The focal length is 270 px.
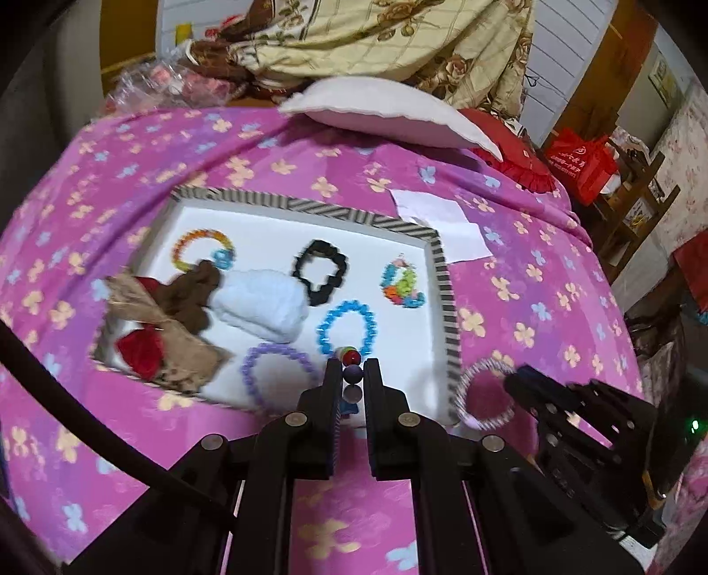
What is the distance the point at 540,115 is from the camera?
0.819 m

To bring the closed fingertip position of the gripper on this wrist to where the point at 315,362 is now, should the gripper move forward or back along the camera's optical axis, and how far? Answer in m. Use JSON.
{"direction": "forward", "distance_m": 0.106}

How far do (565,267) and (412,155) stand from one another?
38.6 cm

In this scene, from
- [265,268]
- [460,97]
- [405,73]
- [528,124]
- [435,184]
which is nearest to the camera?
[265,268]

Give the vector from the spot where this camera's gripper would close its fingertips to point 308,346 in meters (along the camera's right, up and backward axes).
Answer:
(-0.041, -0.010, -0.112)

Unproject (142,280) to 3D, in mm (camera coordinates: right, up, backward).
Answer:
(-201, 16, -200)

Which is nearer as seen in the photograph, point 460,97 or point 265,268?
point 265,268

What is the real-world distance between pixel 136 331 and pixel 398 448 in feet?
0.746

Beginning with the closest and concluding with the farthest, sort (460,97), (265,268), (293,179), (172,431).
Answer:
1. (172,431)
2. (265,268)
3. (293,179)
4. (460,97)

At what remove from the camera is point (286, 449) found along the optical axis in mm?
64

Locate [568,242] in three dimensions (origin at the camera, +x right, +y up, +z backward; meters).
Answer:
(0.528, 0.135, -0.508)

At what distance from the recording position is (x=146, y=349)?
18.2cm

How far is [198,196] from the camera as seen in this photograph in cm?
28.0

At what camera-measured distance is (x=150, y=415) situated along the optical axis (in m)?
0.174

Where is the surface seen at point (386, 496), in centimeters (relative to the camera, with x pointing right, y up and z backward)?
(2.7, -17.1, -18.7)

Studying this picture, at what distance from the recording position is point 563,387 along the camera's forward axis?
0.147m

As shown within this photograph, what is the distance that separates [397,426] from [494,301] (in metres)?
0.311

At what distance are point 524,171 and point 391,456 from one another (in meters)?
0.736

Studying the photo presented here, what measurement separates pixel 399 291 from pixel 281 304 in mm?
134

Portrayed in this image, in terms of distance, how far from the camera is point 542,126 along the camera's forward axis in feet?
2.836

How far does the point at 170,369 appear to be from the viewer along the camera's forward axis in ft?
0.599

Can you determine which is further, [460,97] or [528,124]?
[528,124]

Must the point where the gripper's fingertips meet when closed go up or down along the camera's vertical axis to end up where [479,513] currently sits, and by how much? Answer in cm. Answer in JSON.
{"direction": "down", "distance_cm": 2.6}

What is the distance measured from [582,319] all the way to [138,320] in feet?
2.083

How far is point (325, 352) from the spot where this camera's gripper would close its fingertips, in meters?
0.117

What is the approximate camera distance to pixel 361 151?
0.450 m

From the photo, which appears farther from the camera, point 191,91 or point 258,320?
point 191,91
